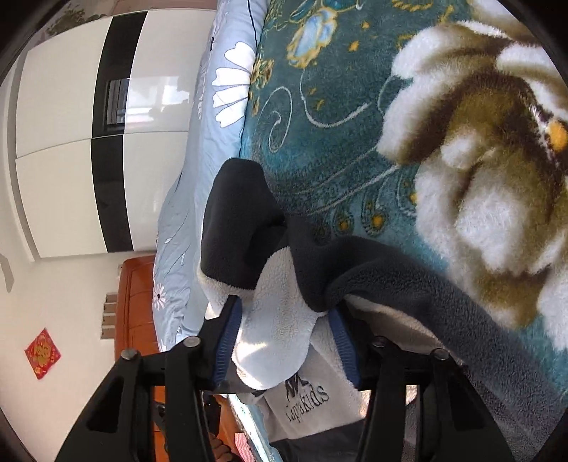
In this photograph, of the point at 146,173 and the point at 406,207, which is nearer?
the point at 406,207

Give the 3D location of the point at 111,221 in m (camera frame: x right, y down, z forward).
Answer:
(-1.515, -0.207, 1.467)

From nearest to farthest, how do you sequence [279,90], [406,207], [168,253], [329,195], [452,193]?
[452,193]
[406,207]
[329,195]
[279,90]
[168,253]

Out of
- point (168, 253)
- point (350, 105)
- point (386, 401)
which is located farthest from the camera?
point (168, 253)

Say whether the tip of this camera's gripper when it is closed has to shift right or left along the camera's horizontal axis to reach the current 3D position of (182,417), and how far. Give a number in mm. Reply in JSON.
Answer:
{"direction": "left", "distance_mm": 30}

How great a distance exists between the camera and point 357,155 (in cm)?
12.0

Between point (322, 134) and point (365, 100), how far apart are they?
0.05 m

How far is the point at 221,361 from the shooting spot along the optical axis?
0.256 ft

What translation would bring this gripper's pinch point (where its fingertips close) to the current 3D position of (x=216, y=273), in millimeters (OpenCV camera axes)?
(-46, -17, 11)

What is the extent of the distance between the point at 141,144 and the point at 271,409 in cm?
175.9

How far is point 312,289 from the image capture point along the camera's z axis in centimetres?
10.8

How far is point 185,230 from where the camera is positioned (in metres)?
1.03

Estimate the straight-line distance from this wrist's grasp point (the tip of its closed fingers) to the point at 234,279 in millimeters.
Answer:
38

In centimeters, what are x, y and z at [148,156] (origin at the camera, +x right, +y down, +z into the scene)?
(-103.6, -67.5, 133.9)

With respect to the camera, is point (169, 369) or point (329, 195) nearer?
point (169, 369)

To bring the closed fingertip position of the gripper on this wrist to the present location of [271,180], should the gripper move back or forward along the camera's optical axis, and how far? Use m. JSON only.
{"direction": "forward", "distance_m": 0.107}

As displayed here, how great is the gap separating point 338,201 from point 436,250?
0.251ft

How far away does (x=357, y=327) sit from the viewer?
8.8 cm

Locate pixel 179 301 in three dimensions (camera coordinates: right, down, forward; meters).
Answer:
(-0.455, 0.245, 0.852)

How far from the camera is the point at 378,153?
105 millimetres

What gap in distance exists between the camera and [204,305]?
54.8cm

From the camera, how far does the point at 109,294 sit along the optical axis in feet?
4.28

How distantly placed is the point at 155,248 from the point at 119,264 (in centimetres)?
40.8

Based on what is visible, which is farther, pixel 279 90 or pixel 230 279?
pixel 279 90

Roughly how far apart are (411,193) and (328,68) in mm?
120

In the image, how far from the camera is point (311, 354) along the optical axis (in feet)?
0.56

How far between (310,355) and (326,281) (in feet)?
0.33
